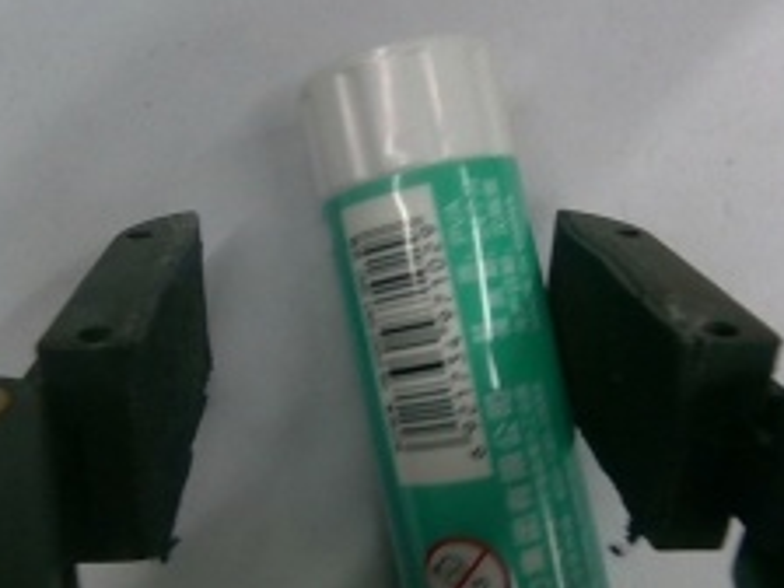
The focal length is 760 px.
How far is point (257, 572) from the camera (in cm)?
10.8
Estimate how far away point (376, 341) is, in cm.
8.9
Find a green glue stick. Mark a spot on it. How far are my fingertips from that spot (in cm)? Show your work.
Where the fingertips would meet: pixel (370, 290), depth ≈ 10.8 cm
Green glue stick: pixel (467, 376), depth ≈ 8.5 cm
Ahead = object depth − fingertip depth = 8.5 − 10.8 = -2.3 cm
Right of the fingertips ≈ 1.0 cm
Down from the fingertips ≈ 1.1 cm
Distance = √(ahead² + right² + down²) = √((-2.3)² + 1.0² + 1.1²) = 2.7 cm
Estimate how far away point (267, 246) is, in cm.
10.8
